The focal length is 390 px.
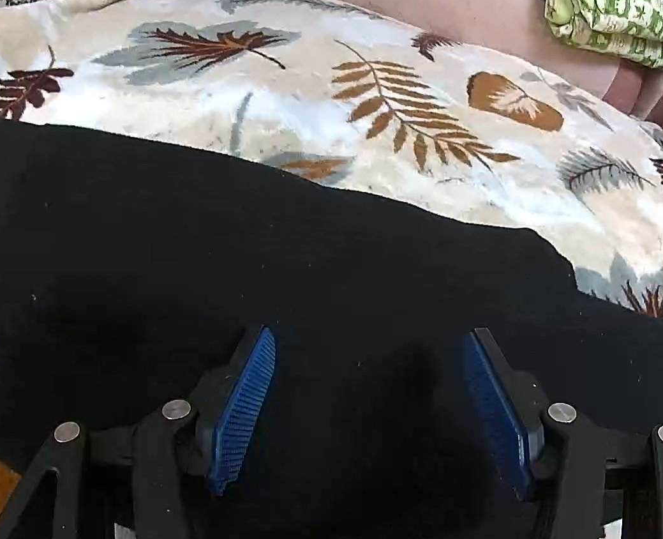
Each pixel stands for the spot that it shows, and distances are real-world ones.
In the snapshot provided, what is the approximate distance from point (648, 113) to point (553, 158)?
0.523 metres

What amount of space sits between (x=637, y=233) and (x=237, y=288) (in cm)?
33.1

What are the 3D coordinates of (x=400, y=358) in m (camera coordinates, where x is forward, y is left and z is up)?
(0.127, -0.023, -0.030)

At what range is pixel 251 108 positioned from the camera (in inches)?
7.98

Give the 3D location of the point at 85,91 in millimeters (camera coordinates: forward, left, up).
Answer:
(194, 159, 107)

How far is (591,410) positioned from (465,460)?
2.54 inches

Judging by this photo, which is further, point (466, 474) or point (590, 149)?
point (590, 149)

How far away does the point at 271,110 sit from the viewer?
209 millimetres

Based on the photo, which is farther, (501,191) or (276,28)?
(276,28)

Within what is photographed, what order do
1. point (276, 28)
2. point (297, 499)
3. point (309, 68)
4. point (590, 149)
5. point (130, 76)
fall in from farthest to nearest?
1. point (590, 149)
2. point (276, 28)
3. point (309, 68)
4. point (130, 76)
5. point (297, 499)

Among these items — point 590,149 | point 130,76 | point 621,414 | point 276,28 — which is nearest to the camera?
point 621,414

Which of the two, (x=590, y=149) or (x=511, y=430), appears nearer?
(x=511, y=430)

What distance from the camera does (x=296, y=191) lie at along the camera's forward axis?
158 mm

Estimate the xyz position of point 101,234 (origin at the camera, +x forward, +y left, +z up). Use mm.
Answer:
(126, 85, 11)

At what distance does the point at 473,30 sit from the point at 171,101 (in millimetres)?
504

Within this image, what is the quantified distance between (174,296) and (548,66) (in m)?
0.658

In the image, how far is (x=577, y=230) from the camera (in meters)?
0.234

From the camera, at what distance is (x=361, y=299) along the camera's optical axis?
13.7 cm

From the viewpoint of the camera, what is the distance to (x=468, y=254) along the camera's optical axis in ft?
0.528

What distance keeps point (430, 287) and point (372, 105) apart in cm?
17.4

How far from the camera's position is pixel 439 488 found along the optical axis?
10.7 cm

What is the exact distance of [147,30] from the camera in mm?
259

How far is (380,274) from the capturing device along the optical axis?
0.144m
